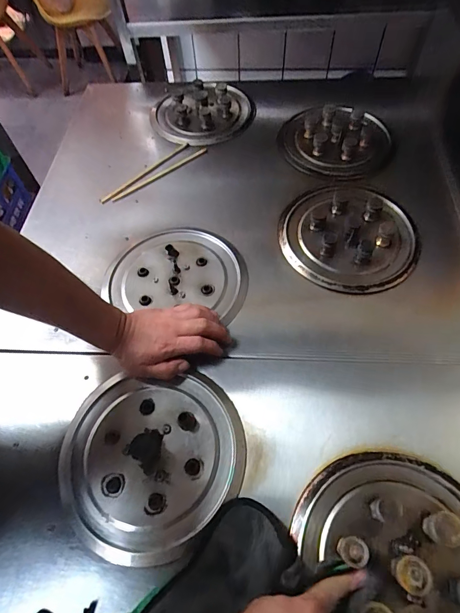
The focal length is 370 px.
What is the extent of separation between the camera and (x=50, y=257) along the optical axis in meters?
0.426

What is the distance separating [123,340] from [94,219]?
0.970 feet

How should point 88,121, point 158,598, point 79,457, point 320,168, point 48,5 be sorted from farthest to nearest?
point 48,5, point 88,121, point 320,168, point 79,457, point 158,598

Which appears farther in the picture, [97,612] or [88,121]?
[88,121]

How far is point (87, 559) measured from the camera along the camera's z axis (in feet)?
1.332

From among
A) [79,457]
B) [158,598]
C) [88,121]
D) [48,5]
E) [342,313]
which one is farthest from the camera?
[48,5]

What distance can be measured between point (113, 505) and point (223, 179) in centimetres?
58.4

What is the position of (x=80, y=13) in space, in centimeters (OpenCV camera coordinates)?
(-86.9, -170.5, 215.8)

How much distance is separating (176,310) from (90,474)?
0.230 metres

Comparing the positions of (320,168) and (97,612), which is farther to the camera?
(320,168)

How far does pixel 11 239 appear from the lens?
0.387 metres

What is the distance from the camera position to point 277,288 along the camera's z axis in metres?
0.583

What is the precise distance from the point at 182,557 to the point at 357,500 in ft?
0.656

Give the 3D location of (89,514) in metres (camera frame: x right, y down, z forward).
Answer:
(-0.162, 0.239, 0.427)

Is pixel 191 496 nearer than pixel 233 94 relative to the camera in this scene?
Yes

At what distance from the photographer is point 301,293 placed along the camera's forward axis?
1.878ft

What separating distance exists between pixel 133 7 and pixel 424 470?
1305mm

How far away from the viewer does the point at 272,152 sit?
728 millimetres

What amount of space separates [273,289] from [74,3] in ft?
8.530

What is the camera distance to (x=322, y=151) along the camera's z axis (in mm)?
722

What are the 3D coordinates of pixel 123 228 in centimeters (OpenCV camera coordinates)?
(-18.8, -13.8, 65.5)

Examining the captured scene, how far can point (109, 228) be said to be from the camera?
2.150 feet

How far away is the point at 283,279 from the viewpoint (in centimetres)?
59.3
